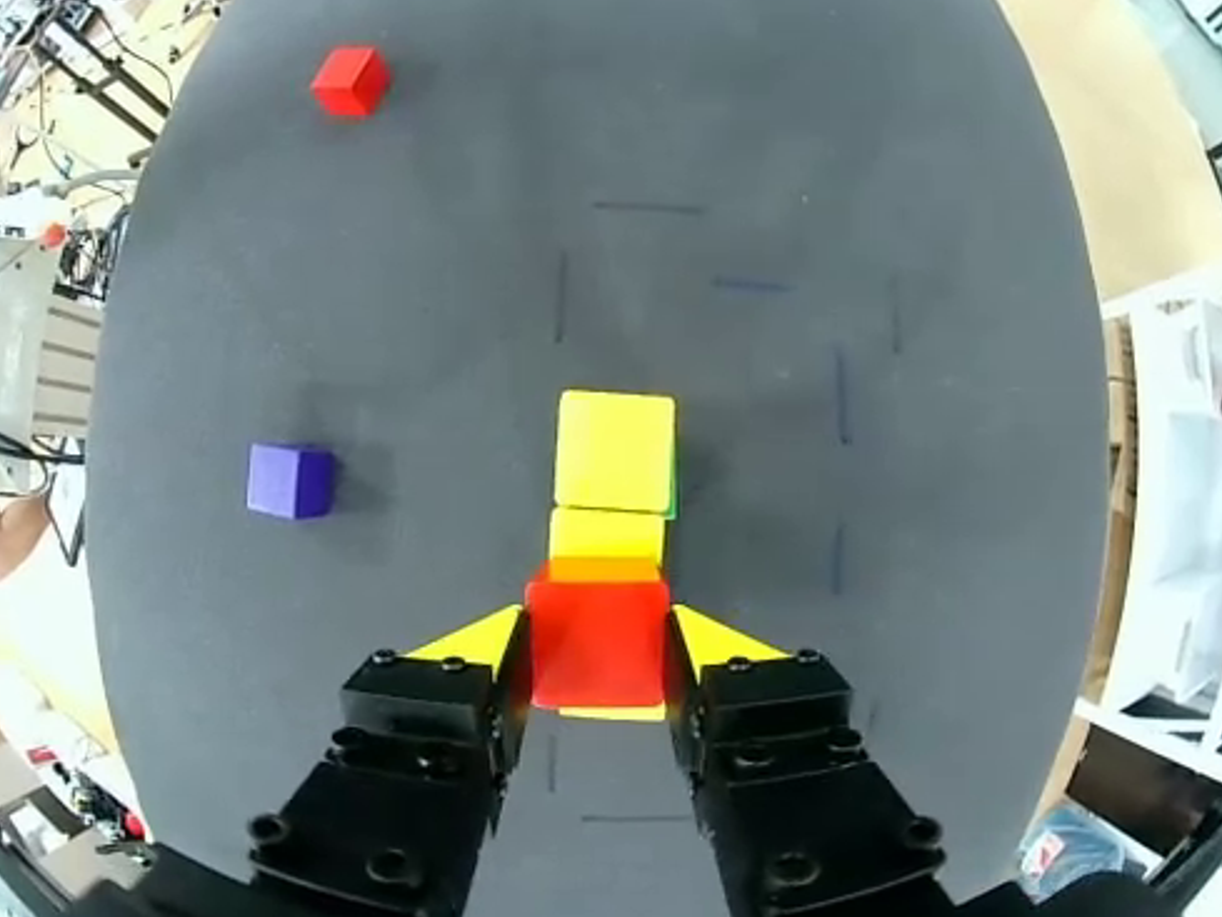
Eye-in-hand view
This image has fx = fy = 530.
Query: Which horizontal direction does the yellow cube at (x=613, y=438) take toward the red cube at (x=353, y=78) in this image, right or left?
Result: Left.
Query: Hey, the place where the purple cube at (x=291, y=478) is: how would the yellow cube at (x=613, y=438) have to move to get there, in the camera's left/right, up/down and forward/back?
Result: Left by 0.138 m, down by 0.020 m, forward by 0.057 m.
Query: Which way does the red cube at (x=353, y=78) have to go in the picture to reach the yellow cube at (x=613, y=438)? Up or down?
Result: Down.
